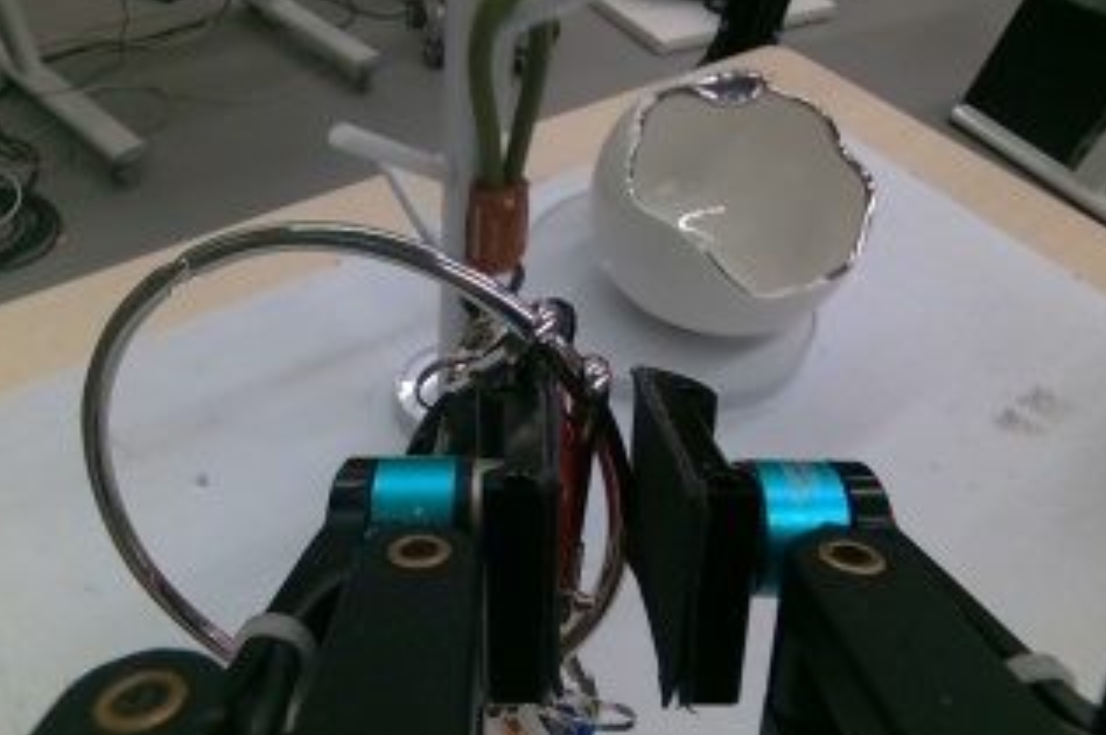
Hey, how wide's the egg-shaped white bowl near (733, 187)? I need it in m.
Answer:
around 0.137 m
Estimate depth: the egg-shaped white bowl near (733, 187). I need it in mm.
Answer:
around 410 mm
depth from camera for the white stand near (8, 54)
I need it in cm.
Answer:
around 151.3 cm
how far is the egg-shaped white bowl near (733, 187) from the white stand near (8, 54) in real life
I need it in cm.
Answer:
around 168.7 cm
